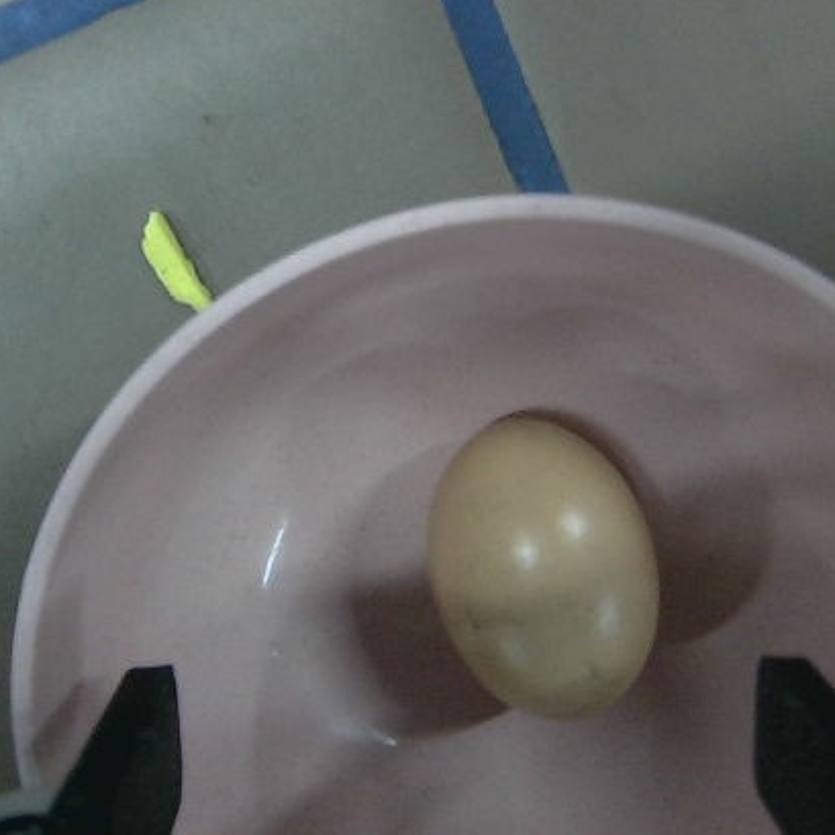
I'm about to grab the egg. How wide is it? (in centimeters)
4.2 cm
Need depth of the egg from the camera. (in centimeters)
17.3 cm
